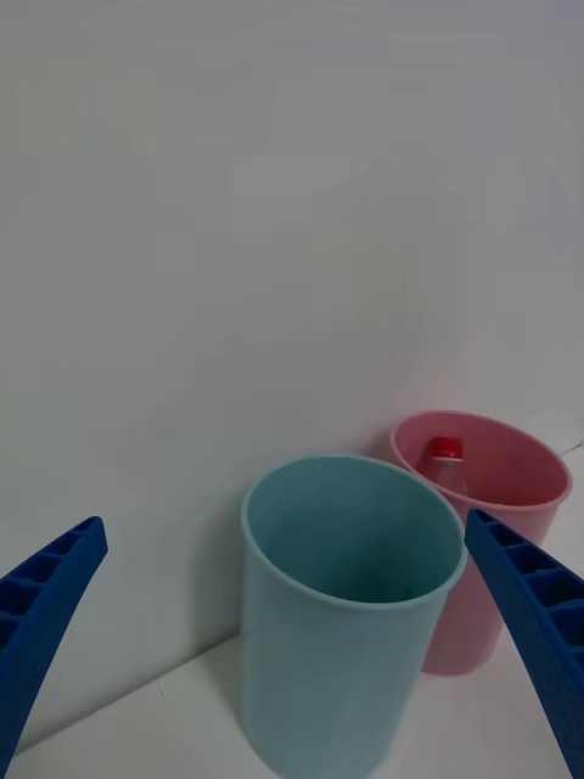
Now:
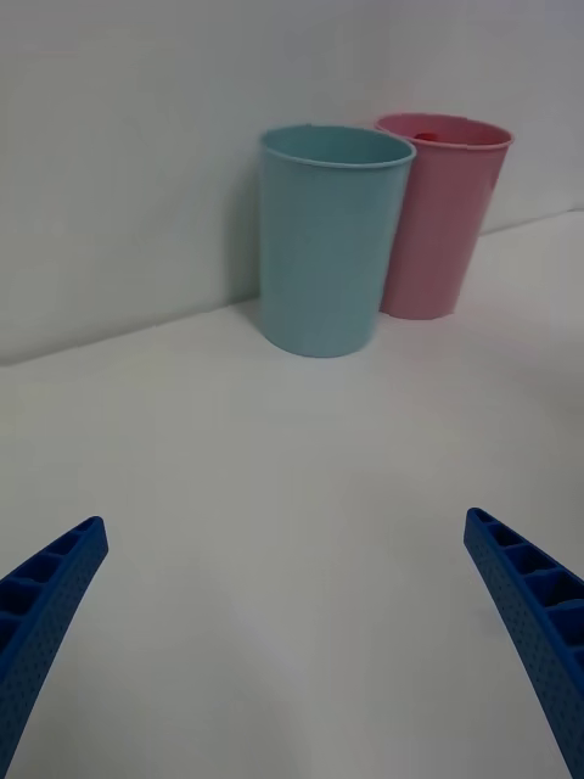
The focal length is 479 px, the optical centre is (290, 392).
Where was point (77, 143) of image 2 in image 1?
out of view
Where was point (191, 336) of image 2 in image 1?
[138, 737]
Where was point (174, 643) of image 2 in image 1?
out of view
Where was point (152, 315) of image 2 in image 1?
[83, 701]
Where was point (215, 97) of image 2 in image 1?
[186, 442]
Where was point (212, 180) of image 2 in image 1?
[177, 529]
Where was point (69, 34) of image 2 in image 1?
out of view
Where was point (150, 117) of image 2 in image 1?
[90, 484]
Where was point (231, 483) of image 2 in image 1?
out of view
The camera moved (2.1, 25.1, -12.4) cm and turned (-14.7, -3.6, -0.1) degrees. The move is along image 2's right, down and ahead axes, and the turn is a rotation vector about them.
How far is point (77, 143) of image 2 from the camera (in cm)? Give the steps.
Same point in image 1: out of view, so can't triangulate
Depth by eye ≈ 45.3 cm
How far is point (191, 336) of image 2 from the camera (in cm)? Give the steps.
Same point in image 1: (138, 737)
Lens distortion: small
With the camera's turn undone = (138, 737) rotated by (14.7, 3.6, 0.1) degrees = (188, 573)
Parallax in y = 573 - 336 = 237 px
Pixels from centre = 573 - 392 = 181 px
Depth = (focal length · move down - pixels from centre · move ahead) / parallax = (479 · 25.1 - 181 · (-12.4)) / 237 = (12022.9 - (-2244.4)) / 237 = 14267.3 / 237 = 60.2 cm
